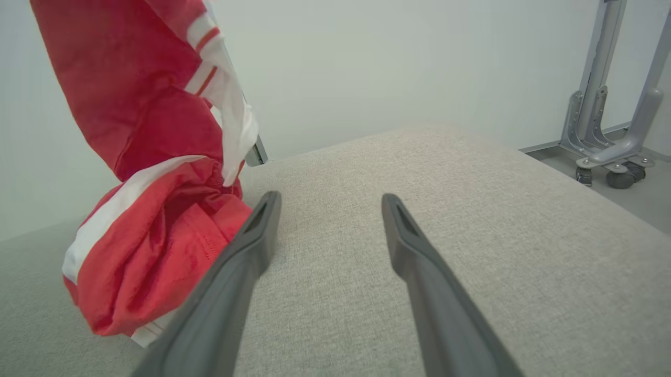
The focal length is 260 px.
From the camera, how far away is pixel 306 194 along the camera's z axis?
0.327 metres

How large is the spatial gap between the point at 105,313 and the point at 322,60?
62.6 centimetres

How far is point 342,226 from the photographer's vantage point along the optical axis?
26.4 cm

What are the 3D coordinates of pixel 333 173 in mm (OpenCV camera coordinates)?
(-2, -18, 360)

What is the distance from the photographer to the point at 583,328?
0.147 m

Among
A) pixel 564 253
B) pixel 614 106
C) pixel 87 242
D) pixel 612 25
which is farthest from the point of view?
pixel 614 106

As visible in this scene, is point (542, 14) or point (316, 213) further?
point (542, 14)

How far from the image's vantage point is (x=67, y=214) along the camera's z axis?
0.732 meters

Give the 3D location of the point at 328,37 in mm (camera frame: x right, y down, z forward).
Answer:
(-14, -356, 606)

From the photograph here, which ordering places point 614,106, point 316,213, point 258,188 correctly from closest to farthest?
point 316,213, point 258,188, point 614,106

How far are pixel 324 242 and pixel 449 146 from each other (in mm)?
241

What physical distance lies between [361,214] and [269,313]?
0.427 ft

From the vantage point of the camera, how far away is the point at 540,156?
0.835 meters

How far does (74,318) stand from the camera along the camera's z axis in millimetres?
229

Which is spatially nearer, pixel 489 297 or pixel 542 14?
pixel 489 297

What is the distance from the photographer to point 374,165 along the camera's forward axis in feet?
1.176

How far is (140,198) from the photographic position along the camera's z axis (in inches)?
7.12

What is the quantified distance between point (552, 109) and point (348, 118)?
0.641 m

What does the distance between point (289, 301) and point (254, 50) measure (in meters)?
0.594

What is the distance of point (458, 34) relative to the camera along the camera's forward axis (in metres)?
0.633

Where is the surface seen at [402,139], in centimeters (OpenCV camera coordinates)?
(11.3, -7.8, 42.4)

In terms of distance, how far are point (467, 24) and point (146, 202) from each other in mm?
767

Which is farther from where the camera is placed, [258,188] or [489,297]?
[258,188]
